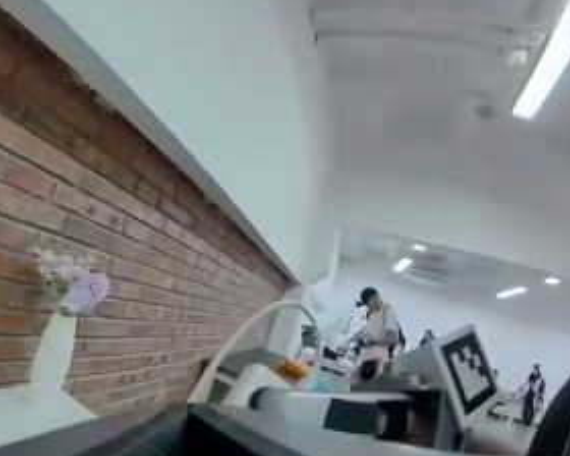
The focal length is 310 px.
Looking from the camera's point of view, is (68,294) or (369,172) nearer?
(68,294)

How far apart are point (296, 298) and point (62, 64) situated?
9.531 feet

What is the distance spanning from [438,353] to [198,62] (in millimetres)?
807

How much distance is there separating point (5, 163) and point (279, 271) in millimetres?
2406

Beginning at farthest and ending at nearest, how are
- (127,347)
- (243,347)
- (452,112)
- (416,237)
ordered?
(416,237) → (452,112) → (243,347) → (127,347)

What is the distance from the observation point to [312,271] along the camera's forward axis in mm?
3161

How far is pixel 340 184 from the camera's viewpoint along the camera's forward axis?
10.842 ft

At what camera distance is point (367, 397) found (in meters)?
0.19

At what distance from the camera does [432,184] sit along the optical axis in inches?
123.49

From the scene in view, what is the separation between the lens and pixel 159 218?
3.000 ft

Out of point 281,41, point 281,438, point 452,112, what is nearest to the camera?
point 281,438

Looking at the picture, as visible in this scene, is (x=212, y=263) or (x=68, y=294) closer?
(x=68, y=294)

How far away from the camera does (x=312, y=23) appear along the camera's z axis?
5.999 feet

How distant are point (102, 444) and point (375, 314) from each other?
336.1 cm

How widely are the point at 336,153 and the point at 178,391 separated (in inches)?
111.13

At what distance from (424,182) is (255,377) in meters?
3.33

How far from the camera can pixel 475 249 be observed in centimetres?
296.4

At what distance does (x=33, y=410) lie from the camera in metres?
0.41

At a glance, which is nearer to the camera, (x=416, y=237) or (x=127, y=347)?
(x=127, y=347)

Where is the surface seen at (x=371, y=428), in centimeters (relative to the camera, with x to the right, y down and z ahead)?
(6.2, 12.5, 18.1)

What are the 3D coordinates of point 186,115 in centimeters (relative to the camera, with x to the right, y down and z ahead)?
(-23.6, -29.1, 72.9)

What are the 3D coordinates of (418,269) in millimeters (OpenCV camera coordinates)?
(2288, 677, 5330)

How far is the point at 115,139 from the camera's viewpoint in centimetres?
67.1
